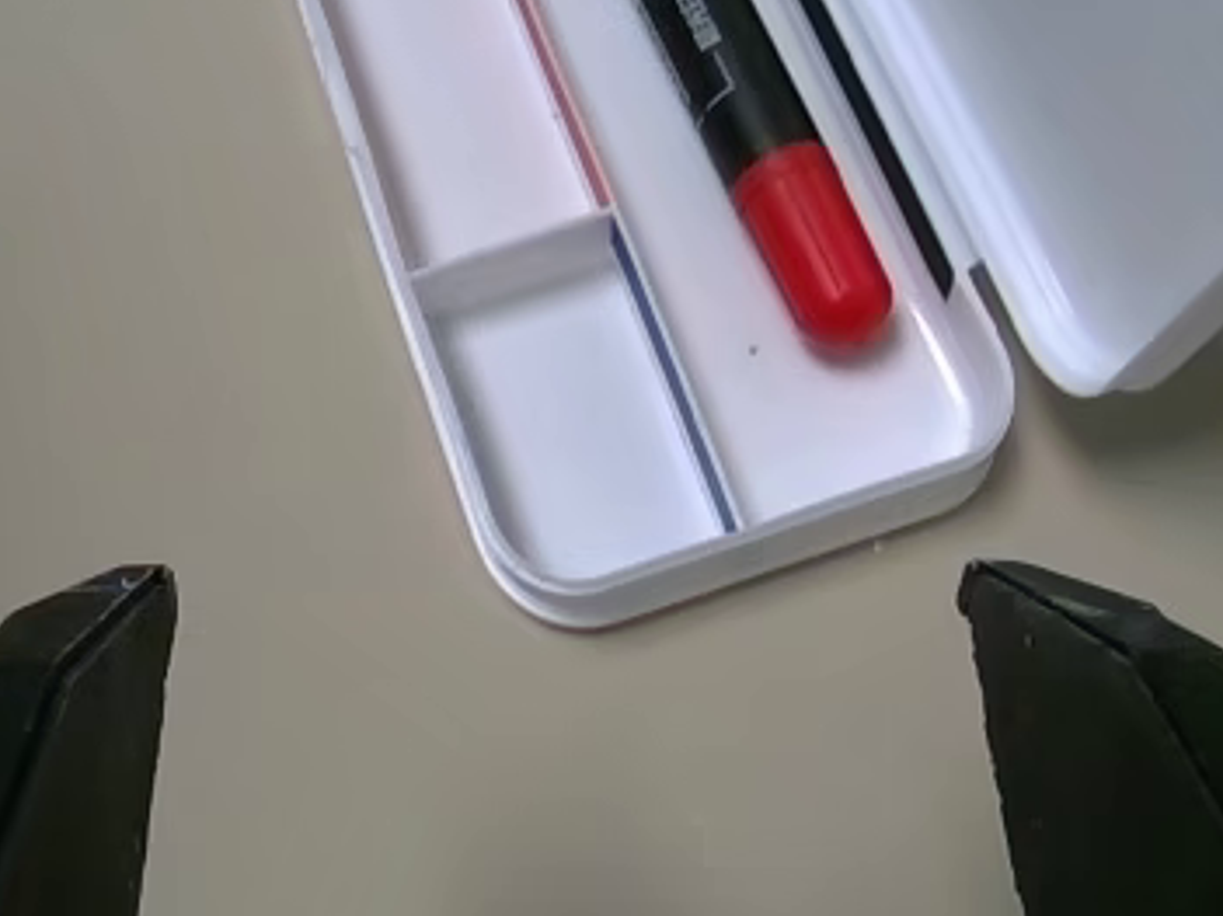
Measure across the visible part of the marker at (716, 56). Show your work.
Real size ≈ 1.7 cm
Edge pixels: (674, 78), (765, 33)
Apparent size = √((765 - 674)² + (78 - 33)²) = 102 px
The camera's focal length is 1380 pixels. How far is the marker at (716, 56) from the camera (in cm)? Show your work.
Depth = focal length · real size / apparent size = 1380 · 1.7 / 102 = 23.0 cm
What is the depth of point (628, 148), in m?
0.244
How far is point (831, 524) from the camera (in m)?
0.211
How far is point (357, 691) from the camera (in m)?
0.219
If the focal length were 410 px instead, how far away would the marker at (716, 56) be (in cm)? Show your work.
Depth = focal length · real size / apparent size = 410 · 1.7 / 102 = 6.8 cm
